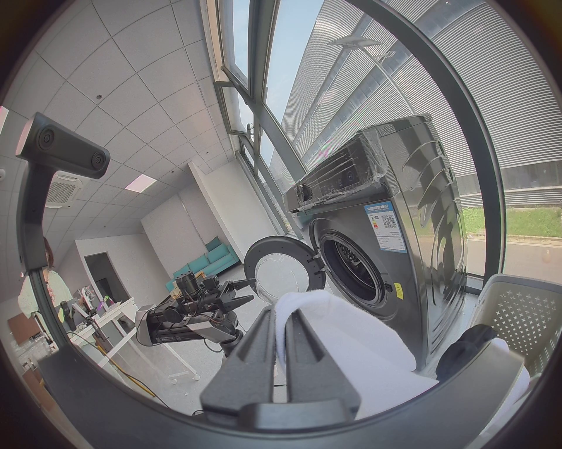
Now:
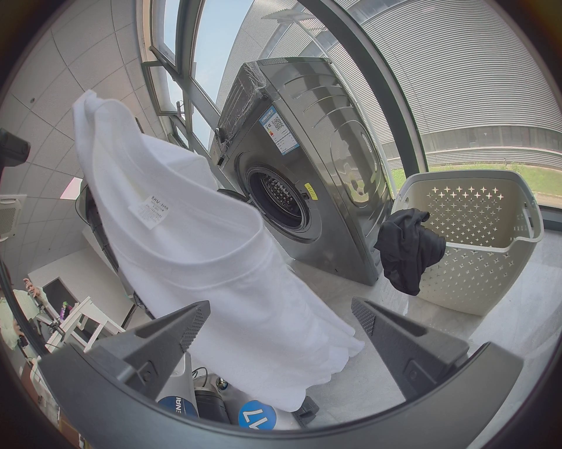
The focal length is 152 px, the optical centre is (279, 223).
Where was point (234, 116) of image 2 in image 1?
[330, 187]
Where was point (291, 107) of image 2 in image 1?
[408, 204]
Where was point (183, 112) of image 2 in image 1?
[252, 134]
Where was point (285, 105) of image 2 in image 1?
[404, 203]
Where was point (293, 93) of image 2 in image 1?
[410, 183]
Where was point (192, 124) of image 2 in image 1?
[259, 146]
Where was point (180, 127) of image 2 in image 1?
[248, 147]
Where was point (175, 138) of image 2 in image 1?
[241, 155]
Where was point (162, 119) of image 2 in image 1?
[231, 137]
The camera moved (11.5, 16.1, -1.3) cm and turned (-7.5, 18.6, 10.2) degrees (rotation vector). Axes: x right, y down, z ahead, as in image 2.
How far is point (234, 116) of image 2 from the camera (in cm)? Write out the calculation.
Match in image 1: (330, 187)
Lens distortion: too large to triangulate
Depth ≈ 36.4 cm
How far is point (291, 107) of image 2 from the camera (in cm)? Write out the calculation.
Match in image 1: (408, 204)
Lens distortion: too large to triangulate
Depth ≈ 29.2 cm
